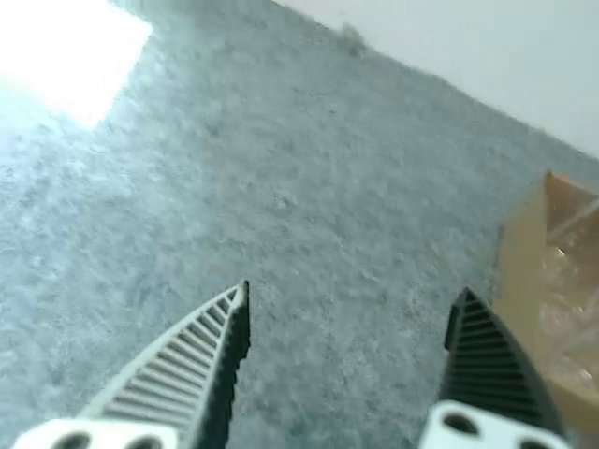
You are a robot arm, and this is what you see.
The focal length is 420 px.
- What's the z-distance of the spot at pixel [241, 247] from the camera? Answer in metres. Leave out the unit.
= 0.250
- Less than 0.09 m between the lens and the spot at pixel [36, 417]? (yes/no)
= no
